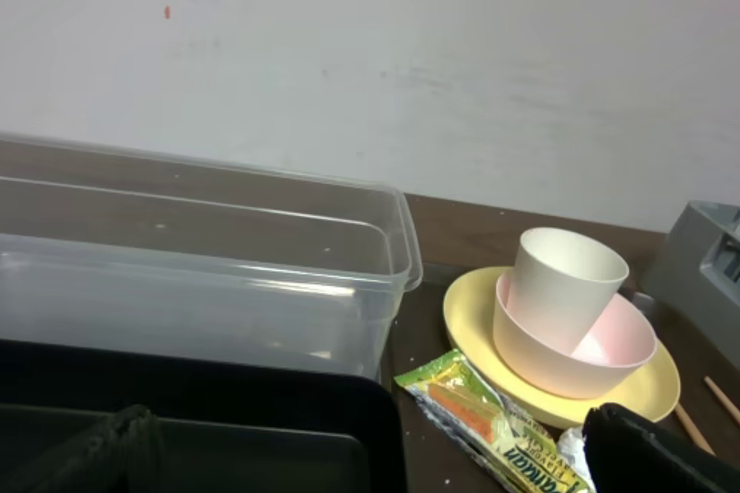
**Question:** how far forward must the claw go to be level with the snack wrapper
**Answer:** about 6.1 inches

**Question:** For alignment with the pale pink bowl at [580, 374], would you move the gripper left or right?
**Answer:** right

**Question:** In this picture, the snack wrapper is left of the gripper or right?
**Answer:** right

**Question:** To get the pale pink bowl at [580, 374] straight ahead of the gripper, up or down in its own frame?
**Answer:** down

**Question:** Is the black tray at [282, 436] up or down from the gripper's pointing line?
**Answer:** down

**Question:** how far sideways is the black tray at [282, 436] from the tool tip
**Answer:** 2.0 inches left

